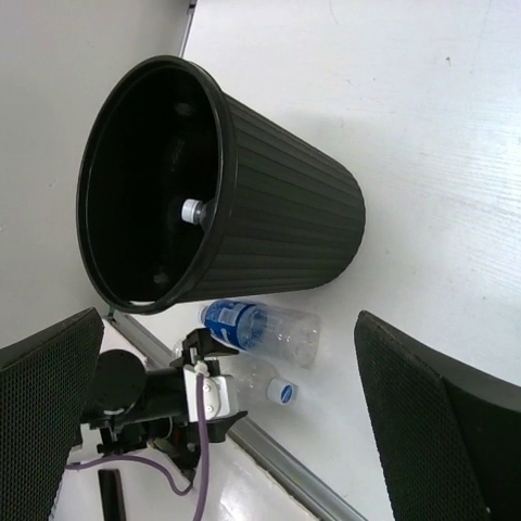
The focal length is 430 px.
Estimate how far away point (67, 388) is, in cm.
11.9
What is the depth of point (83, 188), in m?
0.471
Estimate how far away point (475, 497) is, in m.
0.074
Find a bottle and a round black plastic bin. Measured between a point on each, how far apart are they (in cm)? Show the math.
Bottle: pixel (263, 330), depth ≈ 62.4 cm
Round black plastic bin: pixel (172, 140), depth ≈ 49.2 cm
Gap across the image ≈ 26.4 cm
Depth gap = 62.4 − 49.2 = 13.2 cm
Total distance = √(gap across the image² + depth gap²) = √(26.4² + 13.2²) = 29.5 cm
